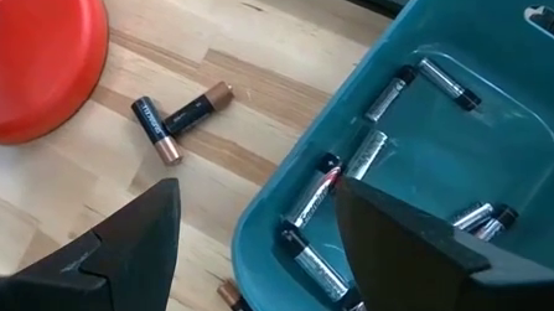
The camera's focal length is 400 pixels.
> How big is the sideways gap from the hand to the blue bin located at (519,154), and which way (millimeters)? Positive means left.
-176
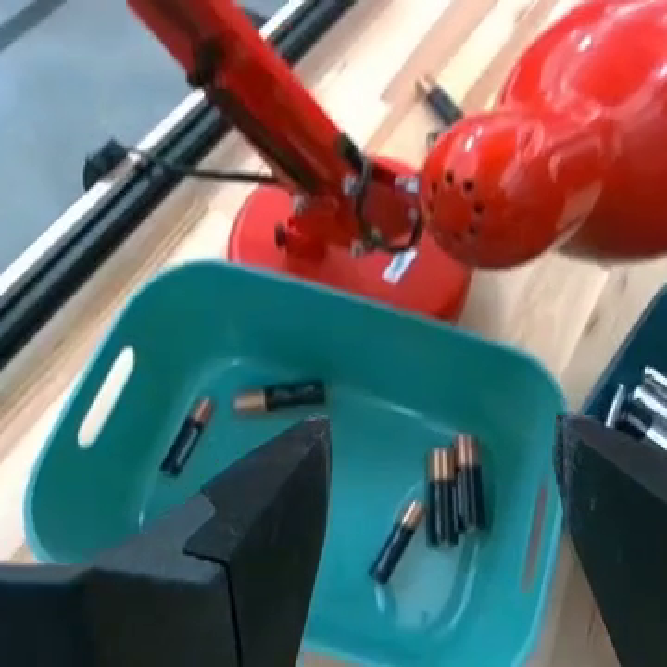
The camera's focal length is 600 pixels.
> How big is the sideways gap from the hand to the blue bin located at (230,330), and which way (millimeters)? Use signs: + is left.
+101
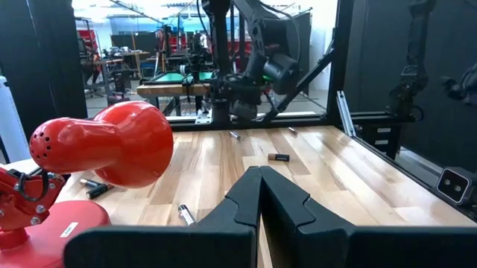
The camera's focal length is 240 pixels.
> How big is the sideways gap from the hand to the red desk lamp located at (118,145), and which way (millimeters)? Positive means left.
+153
